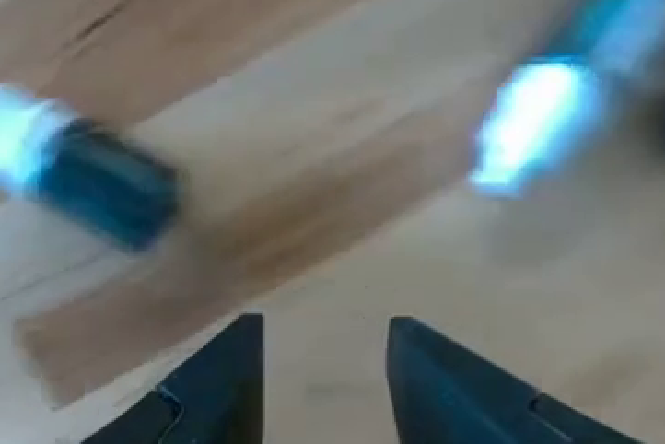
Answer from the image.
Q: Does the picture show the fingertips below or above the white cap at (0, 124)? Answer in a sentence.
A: The fingertips appear below the white cap at (0, 124) in the picture.
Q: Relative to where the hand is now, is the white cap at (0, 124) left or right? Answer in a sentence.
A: To center on the white cap at (0, 124), the arm must translate left.
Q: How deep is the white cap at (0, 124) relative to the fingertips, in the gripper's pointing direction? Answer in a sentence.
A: The axial distance from the jaws to the white cap at (0, 124) is 12 millimetres.
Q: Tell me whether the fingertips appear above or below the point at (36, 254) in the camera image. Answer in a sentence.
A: In the camera image, the fingertips are below the point at (36, 254).
